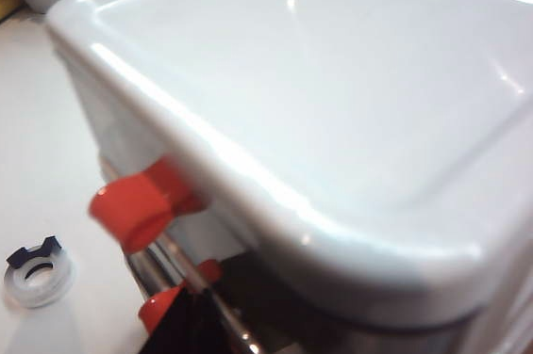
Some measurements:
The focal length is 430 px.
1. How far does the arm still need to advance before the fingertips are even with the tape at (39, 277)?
Around 0.176 m
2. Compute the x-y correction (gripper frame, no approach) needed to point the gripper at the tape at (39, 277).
0.156 m left, then 0.198 m down
